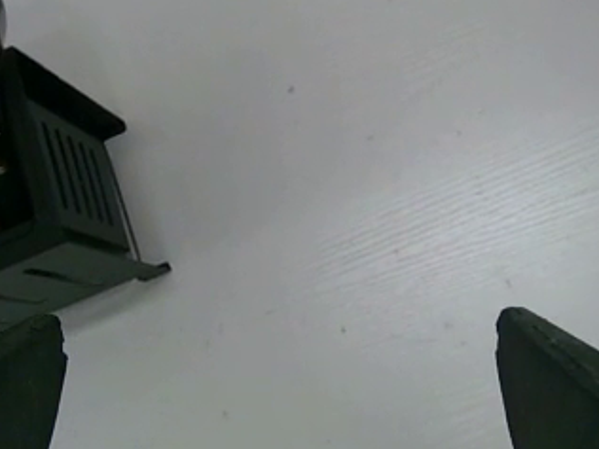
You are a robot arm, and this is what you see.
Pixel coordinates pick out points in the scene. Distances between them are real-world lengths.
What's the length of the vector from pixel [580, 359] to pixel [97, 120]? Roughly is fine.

40 cm.

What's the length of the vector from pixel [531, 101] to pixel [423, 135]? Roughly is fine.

7 cm.

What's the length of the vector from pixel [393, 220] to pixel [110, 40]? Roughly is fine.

23 cm.

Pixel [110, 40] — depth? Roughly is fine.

51 cm.

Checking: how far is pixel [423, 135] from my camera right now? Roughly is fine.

45 cm.

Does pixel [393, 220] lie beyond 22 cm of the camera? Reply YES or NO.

YES.

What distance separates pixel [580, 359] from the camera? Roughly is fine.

11 cm.

